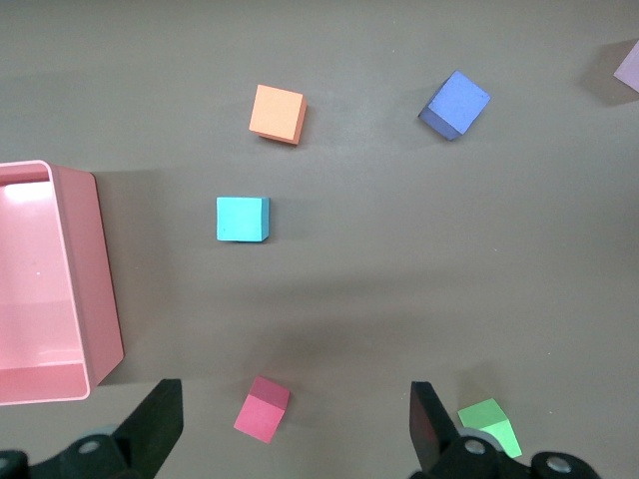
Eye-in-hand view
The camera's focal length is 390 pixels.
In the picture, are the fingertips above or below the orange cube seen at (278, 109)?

below

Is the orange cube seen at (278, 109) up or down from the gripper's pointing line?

up

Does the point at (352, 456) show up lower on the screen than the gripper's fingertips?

yes

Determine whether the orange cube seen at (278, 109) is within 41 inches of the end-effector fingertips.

yes

